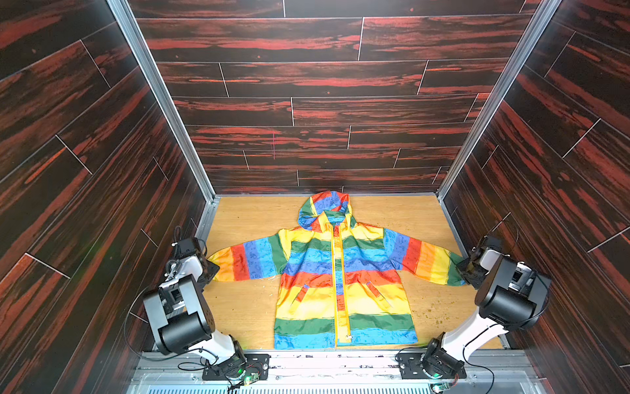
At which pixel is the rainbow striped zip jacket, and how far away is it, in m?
(336, 277), 0.944 m
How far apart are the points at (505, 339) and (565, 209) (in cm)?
49.4
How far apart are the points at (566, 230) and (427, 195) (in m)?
0.623
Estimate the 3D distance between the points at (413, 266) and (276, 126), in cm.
78.2
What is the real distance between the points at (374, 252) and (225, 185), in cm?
78.8
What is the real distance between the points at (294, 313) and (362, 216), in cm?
54.1
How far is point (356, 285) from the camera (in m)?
0.920
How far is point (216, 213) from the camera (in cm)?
116.8
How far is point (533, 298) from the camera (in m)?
0.477
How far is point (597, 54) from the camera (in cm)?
57.0
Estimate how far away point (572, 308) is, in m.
0.625
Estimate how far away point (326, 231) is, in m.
1.052
